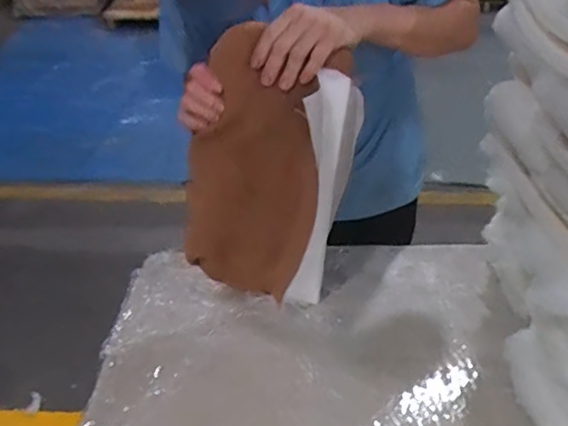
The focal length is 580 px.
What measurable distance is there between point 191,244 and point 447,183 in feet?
6.968

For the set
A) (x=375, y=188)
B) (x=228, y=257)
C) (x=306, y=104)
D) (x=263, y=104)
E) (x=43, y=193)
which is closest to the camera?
(x=306, y=104)

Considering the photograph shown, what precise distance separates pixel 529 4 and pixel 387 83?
0.335m

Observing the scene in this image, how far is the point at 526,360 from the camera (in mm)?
779

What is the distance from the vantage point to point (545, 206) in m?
0.715

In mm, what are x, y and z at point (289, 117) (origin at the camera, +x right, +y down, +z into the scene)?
(8, -131, 789)

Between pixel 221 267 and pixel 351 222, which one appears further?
pixel 351 222

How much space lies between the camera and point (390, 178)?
1105mm

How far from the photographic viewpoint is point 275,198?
848mm

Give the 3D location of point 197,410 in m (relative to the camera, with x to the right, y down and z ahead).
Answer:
(-0.119, 0.269, 0.787)

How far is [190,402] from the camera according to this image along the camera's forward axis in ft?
2.618

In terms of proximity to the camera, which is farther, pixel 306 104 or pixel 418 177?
pixel 418 177

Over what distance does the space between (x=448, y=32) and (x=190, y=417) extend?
653mm

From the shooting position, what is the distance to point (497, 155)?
2.868 feet

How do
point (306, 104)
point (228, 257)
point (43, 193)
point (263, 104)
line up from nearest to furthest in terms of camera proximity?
1. point (306, 104)
2. point (263, 104)
3. point (228, 257)
4. point (43, 193)

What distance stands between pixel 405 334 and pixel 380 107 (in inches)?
15.58

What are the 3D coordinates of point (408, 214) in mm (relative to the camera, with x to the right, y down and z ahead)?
(249, 3, 1156)

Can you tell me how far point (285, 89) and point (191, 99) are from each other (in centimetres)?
14.4

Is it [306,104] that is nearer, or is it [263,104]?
[306,104]

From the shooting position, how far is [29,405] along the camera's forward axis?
1.766 metres

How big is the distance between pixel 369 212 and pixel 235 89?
0.430m

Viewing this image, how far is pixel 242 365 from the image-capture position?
2.808 feet

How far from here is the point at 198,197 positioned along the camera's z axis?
2.851ft
